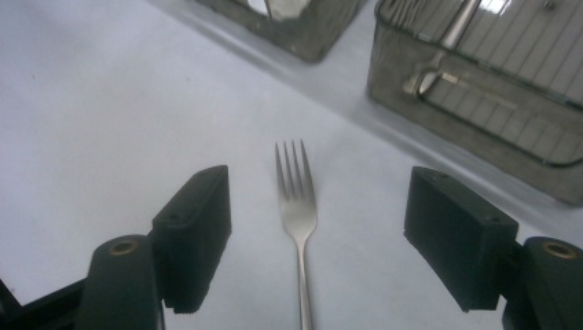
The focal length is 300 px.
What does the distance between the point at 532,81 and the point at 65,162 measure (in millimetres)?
350

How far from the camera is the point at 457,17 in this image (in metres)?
0.221

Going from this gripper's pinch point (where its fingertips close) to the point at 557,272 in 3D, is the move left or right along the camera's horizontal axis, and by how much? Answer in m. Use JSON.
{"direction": "right", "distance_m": 0.041}

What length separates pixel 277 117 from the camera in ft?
0.724

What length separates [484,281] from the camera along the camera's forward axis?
69mm

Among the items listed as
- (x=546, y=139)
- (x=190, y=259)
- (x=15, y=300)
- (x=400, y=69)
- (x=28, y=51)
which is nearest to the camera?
(x=190, y=259)

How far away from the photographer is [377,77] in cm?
18.3

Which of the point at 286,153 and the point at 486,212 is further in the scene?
the point at 286,153

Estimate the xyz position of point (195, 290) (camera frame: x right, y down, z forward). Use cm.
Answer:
(-2.3, 3.0, 7.2)

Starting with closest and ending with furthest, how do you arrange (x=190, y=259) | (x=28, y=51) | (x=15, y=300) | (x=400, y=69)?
(x=190, y=259)
(x=400, y=69)
(x=15, y=300)
(x=28, y=51)

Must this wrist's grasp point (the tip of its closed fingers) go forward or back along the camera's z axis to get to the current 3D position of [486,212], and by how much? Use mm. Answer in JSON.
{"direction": "back", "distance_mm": 42}

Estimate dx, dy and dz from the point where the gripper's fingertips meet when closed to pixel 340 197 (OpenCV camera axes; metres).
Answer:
(0.024, 0.012, 0.086)

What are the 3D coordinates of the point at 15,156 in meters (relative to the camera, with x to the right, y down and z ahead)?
(-0.227, -0.008, 0.244)

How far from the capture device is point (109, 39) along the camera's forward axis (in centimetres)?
26.5

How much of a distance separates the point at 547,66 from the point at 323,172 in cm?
16.9

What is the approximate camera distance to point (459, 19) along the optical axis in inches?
8.65

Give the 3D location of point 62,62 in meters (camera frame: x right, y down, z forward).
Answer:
(-0.204, -0.093, 0.265)

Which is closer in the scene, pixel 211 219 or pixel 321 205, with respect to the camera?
pixel 211 219

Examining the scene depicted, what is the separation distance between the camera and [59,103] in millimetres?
253

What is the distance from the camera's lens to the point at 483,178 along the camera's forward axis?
0.618 feet

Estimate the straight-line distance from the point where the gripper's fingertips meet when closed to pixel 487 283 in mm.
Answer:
60

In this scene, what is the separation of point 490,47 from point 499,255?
20.3cm

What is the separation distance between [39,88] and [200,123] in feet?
0.522

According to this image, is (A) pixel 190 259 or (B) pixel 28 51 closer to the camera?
(A) pixel 190 259

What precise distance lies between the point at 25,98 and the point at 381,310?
33.2 cm

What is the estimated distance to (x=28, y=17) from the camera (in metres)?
0.285

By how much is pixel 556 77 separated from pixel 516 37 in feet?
0.126
